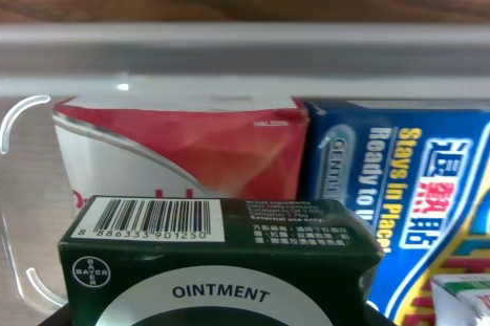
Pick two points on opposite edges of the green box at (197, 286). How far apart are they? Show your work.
Physical span ≈ 5.9 cm
Edges: (66, 286), (365, 286)
Span in pixels = 365 − 66 = 299 px
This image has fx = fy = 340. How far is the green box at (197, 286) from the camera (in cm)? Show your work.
Distance = focal length × physical span / span in pixels = 340 × 5.9 / 299 = 6.7 cm
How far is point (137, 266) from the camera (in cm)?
6.5
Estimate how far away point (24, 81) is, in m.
0.126
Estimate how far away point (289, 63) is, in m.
0.121
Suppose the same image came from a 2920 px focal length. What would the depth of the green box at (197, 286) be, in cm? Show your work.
Distance = focal length × physical span / span in pixels = 2920 × 5.9 / 299 = 57.6 cm
